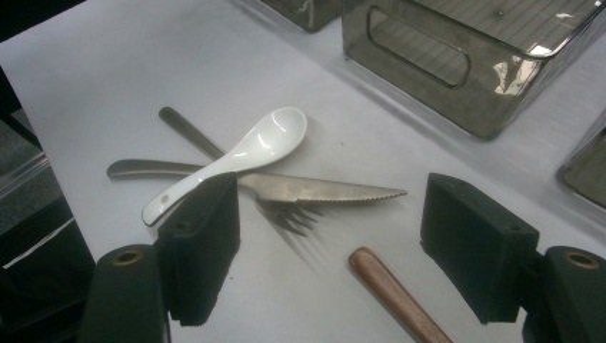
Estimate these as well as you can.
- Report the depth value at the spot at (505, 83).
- 17.9 centimetres
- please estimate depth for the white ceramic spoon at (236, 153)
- 23.0 centimetres
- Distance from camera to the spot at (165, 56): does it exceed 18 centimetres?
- Yes
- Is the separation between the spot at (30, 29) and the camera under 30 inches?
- Yes
